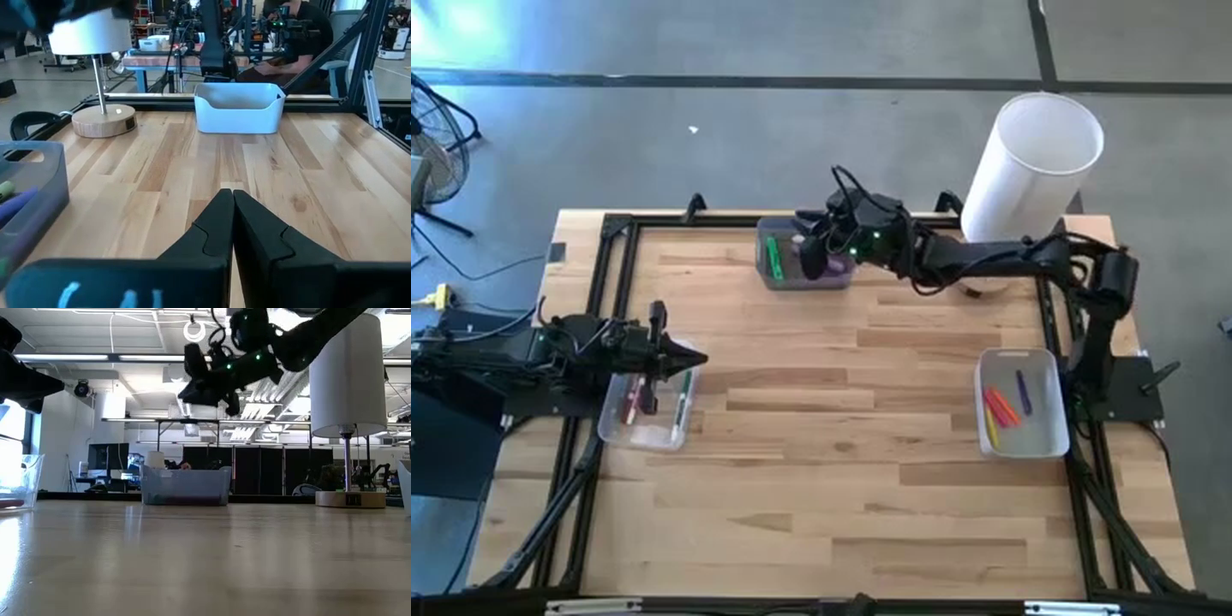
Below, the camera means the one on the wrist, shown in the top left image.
How far apart are the spot at (230, 57) and the spot at (294, 40) in real space, point to point in m? Format: JSON
Answer:
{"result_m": 1.311}
How far into the scene is the spot at (62, 43), counting from the camera in m? Format: JSON
Answer:
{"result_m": 0.509}
whats closer to the camera the spot at (376, 190) or the spot at (320, 119)
Format: JSON
Answer:
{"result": "spot at (376, 190)"}
Estimate depth: the spot at (44, 90). (in m) Format: JSON
Answer:
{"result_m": 3.966}
What is the Euclidean distance between the spot at (317, 238) and the spot at (44, 90) in m? Format: JSON
Answer:
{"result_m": 4.486}
Of the two, the spot at (317, 238) and the spot at (294, 40), which one is farther back? Format: JSON
Answer:
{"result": "spot at (294, 40)"}
What's the z-distance of the spot at (230, 57) from the camera in m? Format: JSON
Answer:
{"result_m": 0.690}
